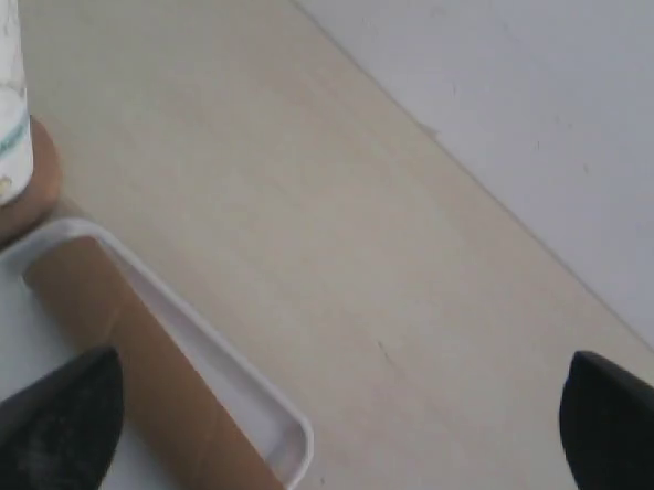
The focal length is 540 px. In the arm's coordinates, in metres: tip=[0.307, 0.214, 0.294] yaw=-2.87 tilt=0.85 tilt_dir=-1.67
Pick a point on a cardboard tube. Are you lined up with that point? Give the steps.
Cardboard tube: at (180, 418)
Going straight down, the gripper lands at: (182, 450)
Gap right in the picture: about -0.005 m
Gap up in the picture: about 0.017 m
Picture right, in the arm's axes = (cos(yaw), sin(yaw)) = (cos(-2.87), sin(-2.87)) = (-0.963, -0.268)
Picture up, in the arm's axes = (-sin(yaw), cos(yaw)) = (0.268, -0.963)
Move = gap right * picture right + gap up * picture up = -0.005 * (-0.963, -0.268) + 0.017 * (0.268, -0.963) = (0.009, -0.015) m
New position = tip + move = (0.307, 0.214) + (0.009, -0.015) = (0.316, 0.199) m
Distance to move = sqrt(0.009^2 + (-0.015)^2) = 0.017 m
Lined up (within 0.02 m)? 0.017 < 0.02, so yes
